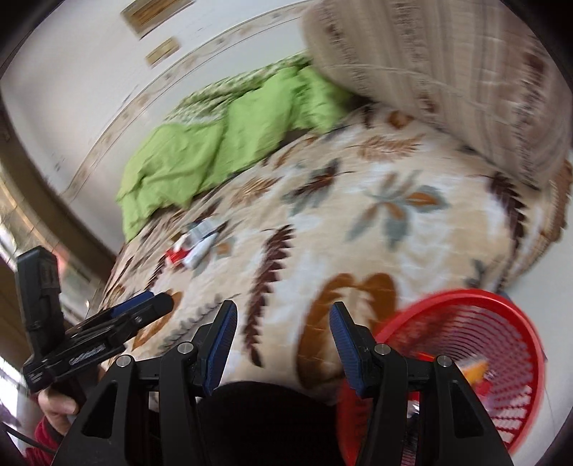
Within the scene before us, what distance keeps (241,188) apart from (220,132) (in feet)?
0.88

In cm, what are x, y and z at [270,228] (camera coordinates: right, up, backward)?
(-2.3, 3.5, -40.2)

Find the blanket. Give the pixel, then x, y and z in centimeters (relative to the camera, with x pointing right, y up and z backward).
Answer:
(358, 214), at (11.1, 4.7, -30.6)

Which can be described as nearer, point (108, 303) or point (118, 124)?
point (108, 303)

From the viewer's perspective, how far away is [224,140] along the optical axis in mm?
697

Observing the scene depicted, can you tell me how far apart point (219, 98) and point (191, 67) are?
29.0cm

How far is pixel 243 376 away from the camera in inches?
9.36

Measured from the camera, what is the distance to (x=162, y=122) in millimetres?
739

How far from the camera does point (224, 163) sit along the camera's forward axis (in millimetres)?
721

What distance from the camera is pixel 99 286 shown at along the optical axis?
0.94 m

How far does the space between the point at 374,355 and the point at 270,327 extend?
0.20 meters

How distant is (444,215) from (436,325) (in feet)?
0.46

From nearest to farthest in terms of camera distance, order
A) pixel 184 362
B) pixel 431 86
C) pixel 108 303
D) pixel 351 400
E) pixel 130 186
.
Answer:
pixel 184 362 → pixel 351 400 → pixel 431 86 → pixel 108 303 → pixel 130 186

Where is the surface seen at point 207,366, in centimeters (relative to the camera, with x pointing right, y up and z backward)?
(-2.8, -4.4, -6.9)

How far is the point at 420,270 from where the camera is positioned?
0.21m

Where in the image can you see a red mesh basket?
[501, 344]

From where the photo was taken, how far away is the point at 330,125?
0.56m

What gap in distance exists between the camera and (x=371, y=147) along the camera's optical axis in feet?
1.39

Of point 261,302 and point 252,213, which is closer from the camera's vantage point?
point 261,302
